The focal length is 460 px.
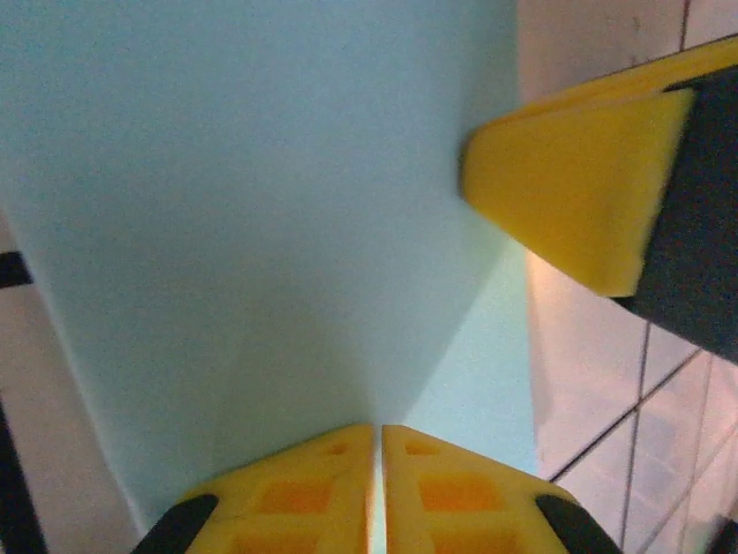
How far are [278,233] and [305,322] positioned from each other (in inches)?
0.65

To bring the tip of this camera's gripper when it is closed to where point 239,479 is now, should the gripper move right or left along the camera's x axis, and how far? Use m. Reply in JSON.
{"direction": "left", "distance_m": 0.021}

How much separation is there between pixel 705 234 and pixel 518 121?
36 mm

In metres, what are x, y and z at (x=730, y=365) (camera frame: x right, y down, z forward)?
(0.231, 0.054, 0.287)

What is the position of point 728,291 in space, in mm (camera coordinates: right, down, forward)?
(56, 2, 70)

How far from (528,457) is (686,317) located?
0.08 m

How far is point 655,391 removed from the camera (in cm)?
20.5

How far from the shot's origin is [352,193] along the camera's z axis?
8.1 centimetres

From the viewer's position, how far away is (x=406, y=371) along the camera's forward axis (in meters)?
0.10

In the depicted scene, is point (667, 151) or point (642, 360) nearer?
point (667, 151)

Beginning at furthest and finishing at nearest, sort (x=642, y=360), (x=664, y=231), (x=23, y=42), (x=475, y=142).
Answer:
(x=642, y=360) → (x=475, y=142) → (x=664, y=231) → (x=23, y=42)

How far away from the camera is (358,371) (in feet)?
0.29

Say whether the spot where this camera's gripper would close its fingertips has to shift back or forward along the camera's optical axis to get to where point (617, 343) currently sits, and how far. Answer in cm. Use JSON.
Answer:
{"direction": "forward", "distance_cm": 7.3}

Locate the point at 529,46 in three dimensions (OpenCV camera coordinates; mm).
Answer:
(37, -53, 104)

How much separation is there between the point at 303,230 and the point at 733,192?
0.208 feet

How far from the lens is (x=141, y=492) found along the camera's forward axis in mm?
67

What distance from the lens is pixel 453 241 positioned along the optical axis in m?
0.10

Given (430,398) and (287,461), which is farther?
(430,398)

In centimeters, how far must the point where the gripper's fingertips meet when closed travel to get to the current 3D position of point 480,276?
4.5

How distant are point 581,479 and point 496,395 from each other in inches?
3.11

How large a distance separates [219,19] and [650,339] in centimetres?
19.8

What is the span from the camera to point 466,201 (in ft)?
0.32

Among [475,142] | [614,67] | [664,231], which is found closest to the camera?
[664,231]

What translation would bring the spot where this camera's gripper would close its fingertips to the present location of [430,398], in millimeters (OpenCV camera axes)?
(13, -7, 11)

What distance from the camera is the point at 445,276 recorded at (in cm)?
10.0

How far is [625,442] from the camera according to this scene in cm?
19.2

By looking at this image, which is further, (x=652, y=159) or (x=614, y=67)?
(x=614, y=67)
